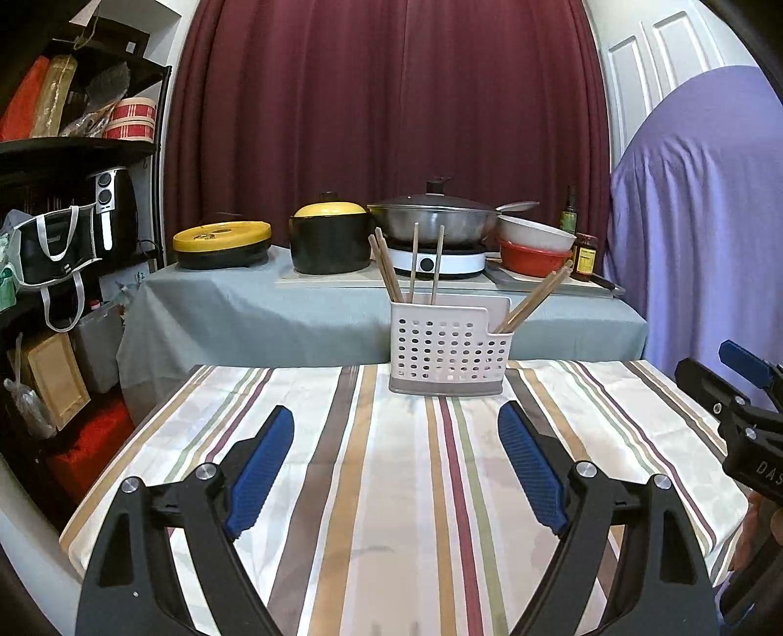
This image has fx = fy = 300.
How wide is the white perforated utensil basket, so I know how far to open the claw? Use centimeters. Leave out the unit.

18

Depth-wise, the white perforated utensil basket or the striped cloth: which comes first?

striped cloth

